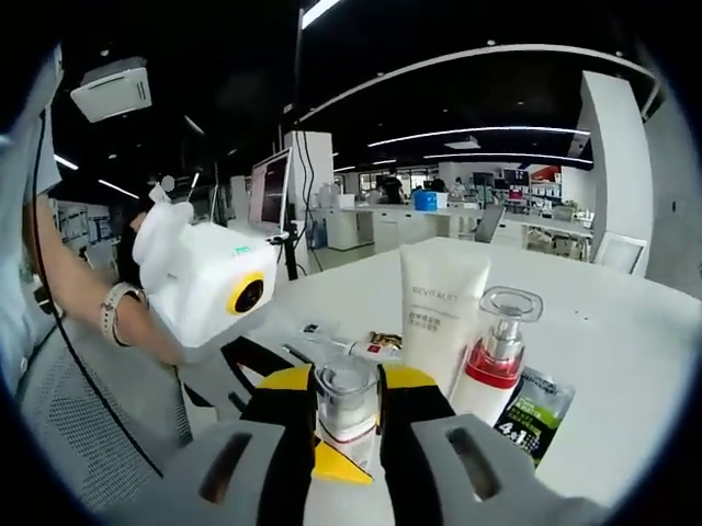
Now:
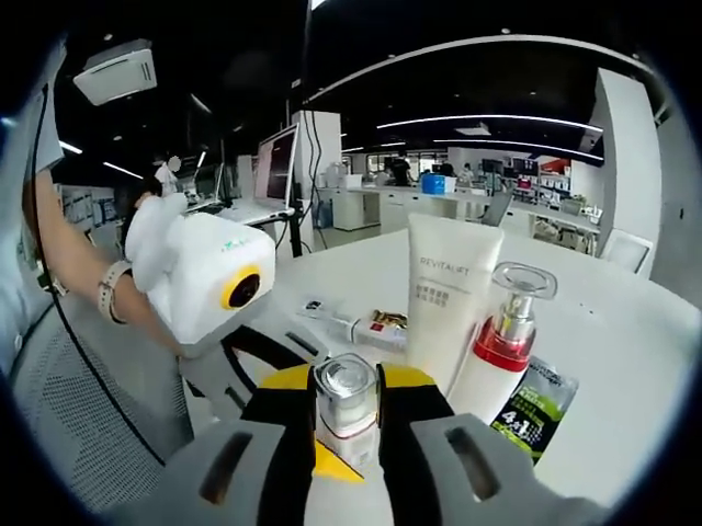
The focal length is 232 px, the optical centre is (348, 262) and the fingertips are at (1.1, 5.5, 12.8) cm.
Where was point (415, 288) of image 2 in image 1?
[408, 315]
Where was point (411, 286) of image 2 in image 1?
[404, 312]
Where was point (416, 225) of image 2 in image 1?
[407, 254]
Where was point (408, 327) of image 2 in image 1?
[403, 350]
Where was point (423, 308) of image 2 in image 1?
[417, 333]
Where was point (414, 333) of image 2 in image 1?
[408, 356]
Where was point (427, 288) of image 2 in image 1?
[419, 315]
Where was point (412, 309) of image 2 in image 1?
[406, 334]
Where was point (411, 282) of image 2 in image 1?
[404, 308]
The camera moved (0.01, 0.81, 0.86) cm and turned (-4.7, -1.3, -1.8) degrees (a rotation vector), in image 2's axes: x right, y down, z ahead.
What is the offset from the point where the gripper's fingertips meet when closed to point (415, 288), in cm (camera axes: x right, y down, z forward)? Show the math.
Same point in image 1: (408, 315)
Lens distortion: small
With the camera's turn undone = (408, 315) rotated by (4.7, 1.3, 1.8) degrees = (411, 297)
Shift in y = 297 - 288 = 9 px, too small to triangulate
Depth by eye ≈ 14.3 cm
Right of the camera ≈ 4.3 cm
Down from the camera ≈ 1.7 cm
Offset = (right, down, depth) - fingertips = (4.3, 1.7, 14.3) - (1.1, 5.5, 12.8) = (3.2, -3.8, 1.5) cm
If I closed now, would that point be between the fingertips? no
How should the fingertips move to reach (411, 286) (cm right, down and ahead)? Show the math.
Same point in image 1: (404, 312)
Lens distortion: small
With the camera's turn undone = (404, 312) rotated by (4.7, 1.3, 1.8) degrees = (407, 294)
Shift in y = 294 - 286 = 8 px, too small to triangulate
Depth by eye ≈ 14.6 cm
Right of the camera = (x - centre x) × depth / focal length = (411 - 348) × 14.6 / 232 = 4.0 cm
Down from the camera = (y - centre y) × depth / focal length = (286 - 262) × 14.6 / 232 = 1.5 cm
Offset = (right, down, depth) - fingertips = (4.0, 1.5, 14.6) - (1.1, 5.5, 12.8) = (2.9, -4.0, 1.8) cm
If I closed now, would that point be between the fingertips? no
